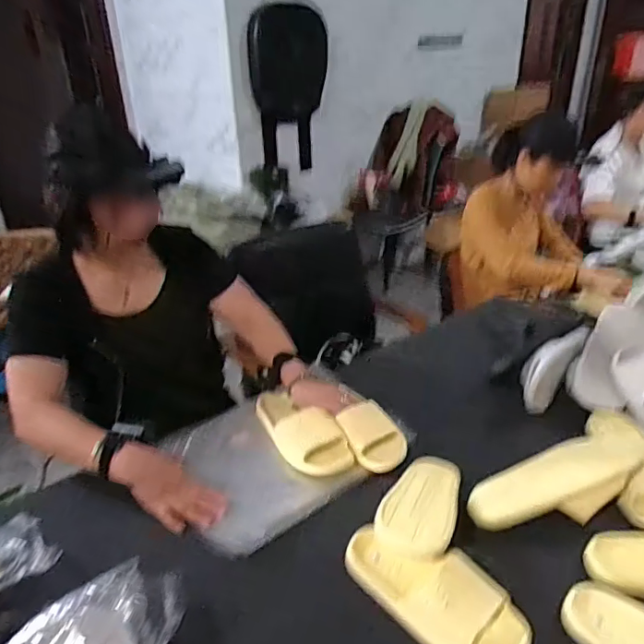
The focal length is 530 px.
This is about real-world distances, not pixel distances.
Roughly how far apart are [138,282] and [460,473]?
68.8 cm

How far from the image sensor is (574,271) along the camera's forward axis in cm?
156.9

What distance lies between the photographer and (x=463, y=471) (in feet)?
2.890

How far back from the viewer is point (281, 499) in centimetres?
85.0

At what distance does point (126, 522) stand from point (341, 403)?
15.98 inches

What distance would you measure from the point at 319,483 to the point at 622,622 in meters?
0.453

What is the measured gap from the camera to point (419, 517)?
0.726 metres

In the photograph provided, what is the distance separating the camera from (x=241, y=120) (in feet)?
8.633

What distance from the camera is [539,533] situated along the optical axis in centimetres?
78.4

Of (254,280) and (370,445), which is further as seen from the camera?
(254,280)

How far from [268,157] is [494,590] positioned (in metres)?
2.451

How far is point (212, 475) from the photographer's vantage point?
88.8 centimetres

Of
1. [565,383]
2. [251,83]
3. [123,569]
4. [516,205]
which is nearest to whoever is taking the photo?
[123,569]

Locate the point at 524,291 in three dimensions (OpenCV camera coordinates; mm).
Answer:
(651, -99, 1699)

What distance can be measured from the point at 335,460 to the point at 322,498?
0.075 meters

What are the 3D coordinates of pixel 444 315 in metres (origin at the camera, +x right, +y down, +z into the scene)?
(0.419, -0.024, 1.809)

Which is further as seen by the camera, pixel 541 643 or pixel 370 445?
pixel 370 445

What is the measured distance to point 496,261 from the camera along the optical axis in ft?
5.767

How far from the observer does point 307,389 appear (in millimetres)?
1015

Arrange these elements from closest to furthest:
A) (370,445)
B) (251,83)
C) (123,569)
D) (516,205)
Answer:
(123,569), (370,445), (516,205), (251,83)

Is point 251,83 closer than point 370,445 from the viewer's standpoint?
No

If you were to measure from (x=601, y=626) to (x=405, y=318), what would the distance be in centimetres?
115.9

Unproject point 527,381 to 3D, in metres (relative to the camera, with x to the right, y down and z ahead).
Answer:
(0.404, 0.117, 1.040)
